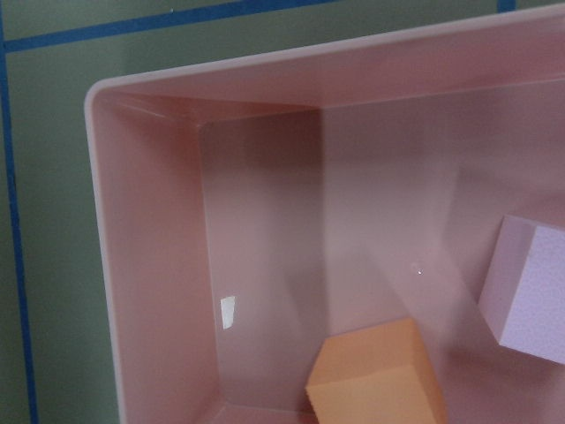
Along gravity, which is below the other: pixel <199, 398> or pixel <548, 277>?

Pixel <199, 398>.

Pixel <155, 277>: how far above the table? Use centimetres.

6.1 cm.

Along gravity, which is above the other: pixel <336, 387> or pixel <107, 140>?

Pixel <107, 140>.

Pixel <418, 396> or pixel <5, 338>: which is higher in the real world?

Pixel <418, 396>.

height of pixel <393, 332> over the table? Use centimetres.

1.6 cm.

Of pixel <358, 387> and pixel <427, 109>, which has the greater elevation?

Pixel <358, 387>.

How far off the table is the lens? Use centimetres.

27.8 cm.

